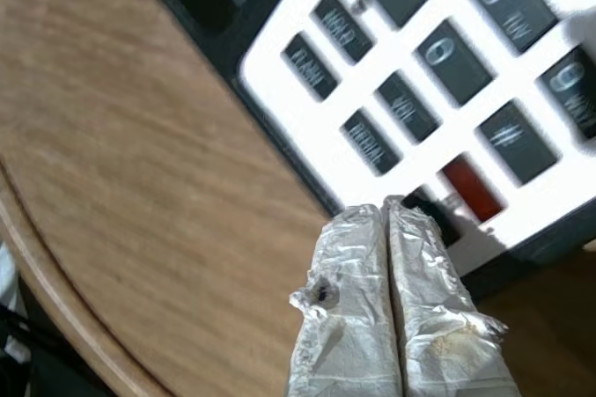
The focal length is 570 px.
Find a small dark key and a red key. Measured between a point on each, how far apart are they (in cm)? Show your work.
Small dark key: pixel (423, 204), depth ~ 11.8 cm
Red key: pixel (468, 185), depth ~ 11.1 cm
Offset in the image plane ~ 0.8 cm
Depth offset = 11.8 - 11.1 = 0.7 cm
Total distance = sqrt(offset in the image plane**2 + depth offset**2) = sqrt(0.8**2 + 0.7**2) = 1.1 cm
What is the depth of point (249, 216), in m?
0.19
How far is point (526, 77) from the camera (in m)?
0.10
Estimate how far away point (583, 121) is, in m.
0.09
